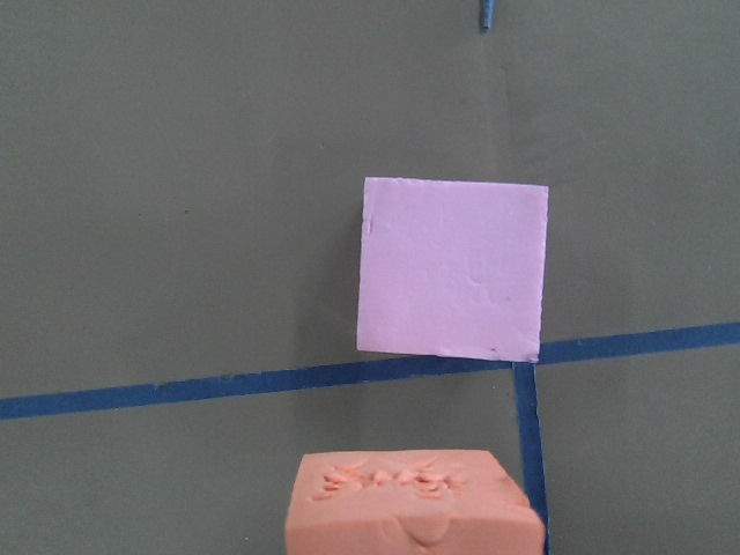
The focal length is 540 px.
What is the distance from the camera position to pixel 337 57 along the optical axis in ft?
0.774

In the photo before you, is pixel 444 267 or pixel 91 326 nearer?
pixel 444 267

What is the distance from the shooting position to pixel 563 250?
0.779ft

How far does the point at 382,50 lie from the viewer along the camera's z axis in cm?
23.5

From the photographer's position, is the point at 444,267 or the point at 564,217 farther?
the point at 564,217

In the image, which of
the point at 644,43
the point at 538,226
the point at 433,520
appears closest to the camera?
the point at 433,520

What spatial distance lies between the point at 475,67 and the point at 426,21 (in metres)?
0.030

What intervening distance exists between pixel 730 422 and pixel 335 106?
225mm

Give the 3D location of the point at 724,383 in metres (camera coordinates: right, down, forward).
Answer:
(0.158, 0.046, 0.238)

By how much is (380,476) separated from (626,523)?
159 millimetres

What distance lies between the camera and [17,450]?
244mm

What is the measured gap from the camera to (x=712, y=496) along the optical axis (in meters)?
0.239

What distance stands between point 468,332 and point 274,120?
12.9 cm

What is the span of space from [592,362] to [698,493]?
0.076 meters

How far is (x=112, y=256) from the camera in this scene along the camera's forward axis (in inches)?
9.47

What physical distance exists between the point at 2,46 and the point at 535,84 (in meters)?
0.237

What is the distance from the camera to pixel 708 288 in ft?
0.777

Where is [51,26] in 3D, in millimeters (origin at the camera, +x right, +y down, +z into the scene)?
(-142, -113, 237)

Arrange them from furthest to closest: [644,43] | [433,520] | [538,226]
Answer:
[644,43] → [538,226] → [433,520]

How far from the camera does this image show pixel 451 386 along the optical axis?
240 mm

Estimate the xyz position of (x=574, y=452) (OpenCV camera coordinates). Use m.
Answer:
(0.091, 0.077, 0.240)

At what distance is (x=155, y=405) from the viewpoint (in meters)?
0.242

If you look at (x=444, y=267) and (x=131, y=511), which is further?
(x=131, y=511)
